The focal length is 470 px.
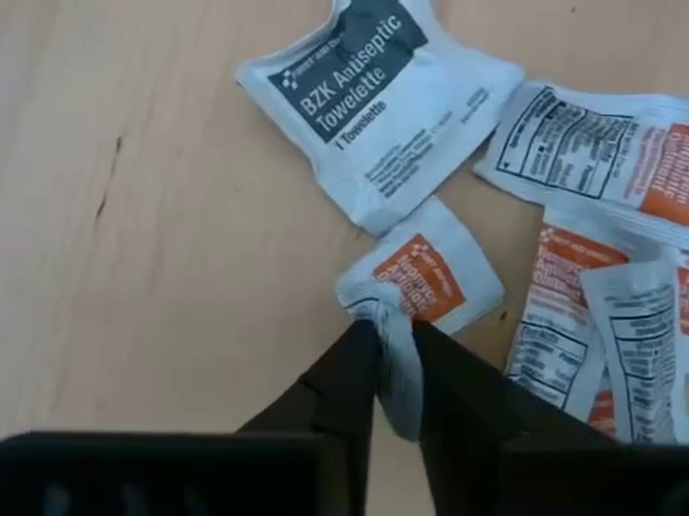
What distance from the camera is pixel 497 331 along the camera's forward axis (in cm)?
10.6

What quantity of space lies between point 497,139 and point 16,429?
0.136 metres

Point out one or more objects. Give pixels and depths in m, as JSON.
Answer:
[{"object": "small orange-marked packet", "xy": [422, 281], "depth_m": 0.105}]

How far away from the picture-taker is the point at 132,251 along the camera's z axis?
11.2 centimetres

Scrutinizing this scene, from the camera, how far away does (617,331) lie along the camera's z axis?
0.335 ft

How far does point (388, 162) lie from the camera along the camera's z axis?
107 millimetres

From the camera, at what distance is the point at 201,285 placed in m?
0.112

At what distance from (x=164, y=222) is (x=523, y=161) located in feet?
0.283

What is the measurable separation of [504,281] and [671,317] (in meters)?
0.036

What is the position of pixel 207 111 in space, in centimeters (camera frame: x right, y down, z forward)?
(-3.4, -3.6, 11.4)

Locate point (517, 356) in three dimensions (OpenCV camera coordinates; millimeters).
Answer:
(39, 22, 104)

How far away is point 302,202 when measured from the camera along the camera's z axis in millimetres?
112

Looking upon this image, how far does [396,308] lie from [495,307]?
0.074 ft

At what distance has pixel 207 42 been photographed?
0.114 m

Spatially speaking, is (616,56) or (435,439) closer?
(435,439)

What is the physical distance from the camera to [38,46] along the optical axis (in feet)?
0.379
